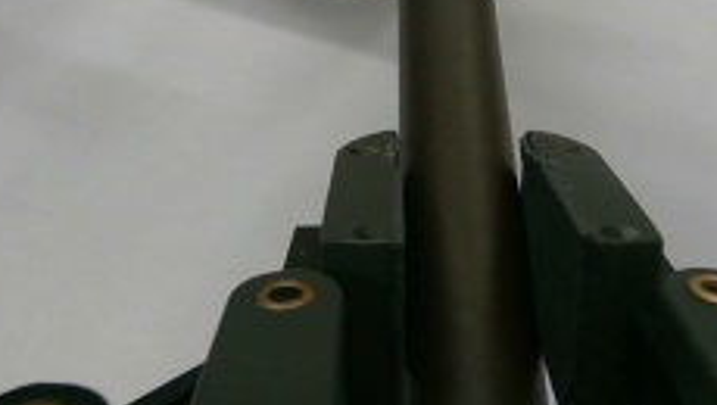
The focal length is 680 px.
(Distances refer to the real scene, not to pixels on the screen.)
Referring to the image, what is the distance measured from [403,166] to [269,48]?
187mm

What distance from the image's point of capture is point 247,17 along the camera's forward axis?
0.939ft

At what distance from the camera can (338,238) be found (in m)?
0.076

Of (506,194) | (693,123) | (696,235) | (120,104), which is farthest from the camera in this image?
(120,104)

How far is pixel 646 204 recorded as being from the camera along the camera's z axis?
20.1 centimetres

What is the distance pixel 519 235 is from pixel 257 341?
1.67 inches

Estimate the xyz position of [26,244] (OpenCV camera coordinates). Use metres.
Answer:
(-0.115, 0.015, 0.246)

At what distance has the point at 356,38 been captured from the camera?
0.870 ft

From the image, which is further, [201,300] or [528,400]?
[201,300]

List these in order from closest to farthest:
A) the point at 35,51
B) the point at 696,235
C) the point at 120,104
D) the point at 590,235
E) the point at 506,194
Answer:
1. the point at 590,235
2. the point at 506,194
3. the point at 696,235
4. the point at 120,104
5. the point at 35,51

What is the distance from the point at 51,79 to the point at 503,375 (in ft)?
0.874

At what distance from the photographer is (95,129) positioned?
0.270 metres

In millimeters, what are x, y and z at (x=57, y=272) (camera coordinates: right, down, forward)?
(-101, 24, 236)

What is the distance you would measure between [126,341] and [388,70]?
0.426 ft

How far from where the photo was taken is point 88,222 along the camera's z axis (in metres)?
0.245

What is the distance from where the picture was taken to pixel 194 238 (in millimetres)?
231

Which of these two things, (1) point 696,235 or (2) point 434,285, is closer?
(2) point 434,285

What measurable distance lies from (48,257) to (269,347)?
20.1 cm

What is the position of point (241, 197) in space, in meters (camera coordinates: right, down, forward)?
(-0.039, -0.002, 0.236)

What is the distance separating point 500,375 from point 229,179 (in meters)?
0.175

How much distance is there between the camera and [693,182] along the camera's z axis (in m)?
0.201

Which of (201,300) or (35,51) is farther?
(35,51)

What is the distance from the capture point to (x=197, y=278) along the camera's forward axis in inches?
8.71
